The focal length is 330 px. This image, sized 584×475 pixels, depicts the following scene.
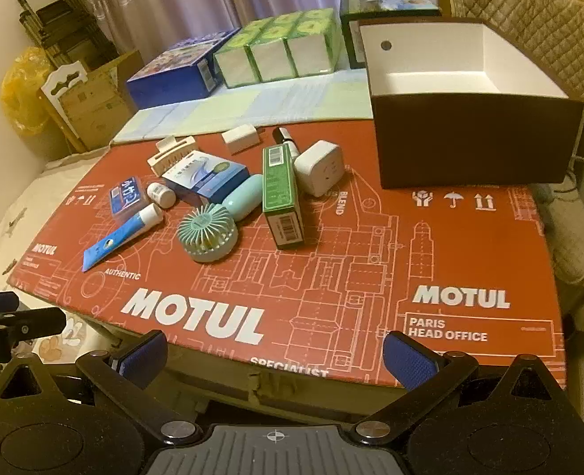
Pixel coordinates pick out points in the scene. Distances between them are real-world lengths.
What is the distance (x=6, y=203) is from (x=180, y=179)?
167.7 centimetres

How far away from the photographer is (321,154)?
36.1 cm

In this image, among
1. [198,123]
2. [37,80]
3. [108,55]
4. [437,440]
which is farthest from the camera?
[108,55]

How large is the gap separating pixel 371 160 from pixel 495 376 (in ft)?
1.210

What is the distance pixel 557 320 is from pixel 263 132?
0.480 m

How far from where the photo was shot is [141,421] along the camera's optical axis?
5.5 centimetres

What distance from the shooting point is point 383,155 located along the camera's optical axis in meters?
0.334

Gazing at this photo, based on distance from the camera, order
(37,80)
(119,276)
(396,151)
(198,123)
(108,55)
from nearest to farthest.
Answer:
1. (396,151)
2. (119,276)
3. (198,123)
4. (37,80)
5. (108,55)

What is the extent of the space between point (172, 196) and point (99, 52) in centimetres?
202.5

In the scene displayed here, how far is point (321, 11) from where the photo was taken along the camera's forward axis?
70.2 centimetres

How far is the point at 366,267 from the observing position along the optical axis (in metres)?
0.306

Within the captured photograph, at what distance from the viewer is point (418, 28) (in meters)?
0.484

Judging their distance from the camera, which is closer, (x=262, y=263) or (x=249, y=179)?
(x=262, y=263)

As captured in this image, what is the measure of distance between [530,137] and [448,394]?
332mm

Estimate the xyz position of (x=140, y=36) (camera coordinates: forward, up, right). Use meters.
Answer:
(1.636, 1.266, -0.913)

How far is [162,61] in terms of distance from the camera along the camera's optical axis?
0.731 m

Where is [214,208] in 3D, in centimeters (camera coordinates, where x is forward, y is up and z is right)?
(36.3, 3.3, -8.5)

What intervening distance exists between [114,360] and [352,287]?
0.235 m

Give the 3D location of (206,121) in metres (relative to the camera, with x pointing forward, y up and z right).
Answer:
(0.607, 0.228, -0.165)

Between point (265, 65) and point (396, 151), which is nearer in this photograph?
point (396, 151)

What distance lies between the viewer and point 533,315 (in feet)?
0.745

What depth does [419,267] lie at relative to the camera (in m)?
0.292

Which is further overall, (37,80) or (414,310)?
(37,80)
